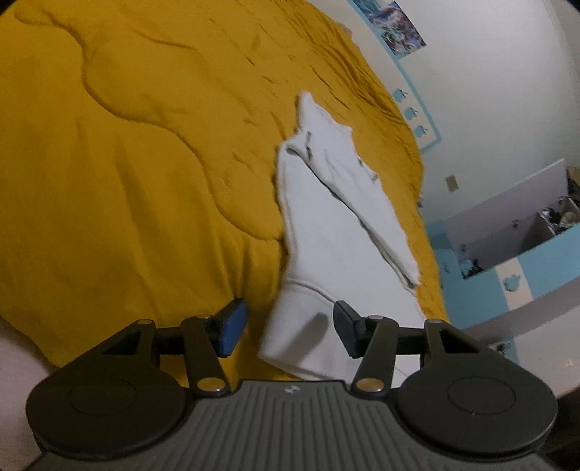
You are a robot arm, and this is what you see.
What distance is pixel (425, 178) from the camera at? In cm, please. 220.0 centimeters
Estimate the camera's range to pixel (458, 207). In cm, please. 231.9 centimeters
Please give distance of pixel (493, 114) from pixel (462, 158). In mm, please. 521 millimeters
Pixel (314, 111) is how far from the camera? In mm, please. 495 millimeters
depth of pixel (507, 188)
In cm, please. 166.3 centimeters
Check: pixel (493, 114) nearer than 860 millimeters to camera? no
